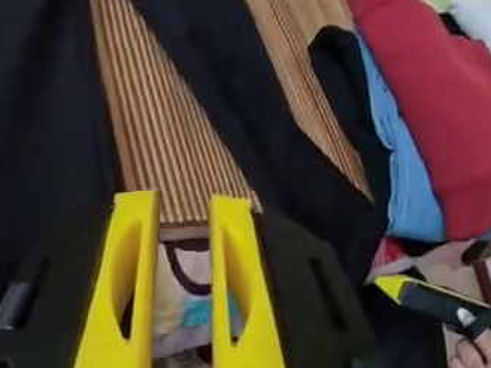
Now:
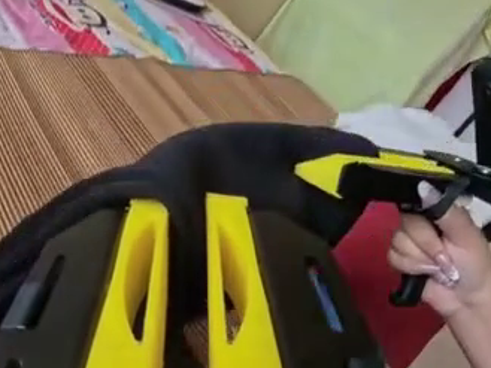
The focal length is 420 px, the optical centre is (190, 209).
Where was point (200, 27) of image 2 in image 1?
out of view
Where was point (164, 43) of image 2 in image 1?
out of view
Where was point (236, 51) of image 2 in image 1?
out of view
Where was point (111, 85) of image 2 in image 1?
out of view
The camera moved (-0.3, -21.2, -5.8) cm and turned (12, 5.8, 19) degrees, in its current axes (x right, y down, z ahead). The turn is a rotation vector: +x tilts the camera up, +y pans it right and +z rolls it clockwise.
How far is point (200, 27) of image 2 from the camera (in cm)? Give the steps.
In image 1: out of view, so can't triangulate
Depth by eye ≈ 161.8 cm
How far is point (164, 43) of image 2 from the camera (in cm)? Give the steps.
In image 1: out of view, so can't triangulate
Depth by eye ≈ 132.3 cm
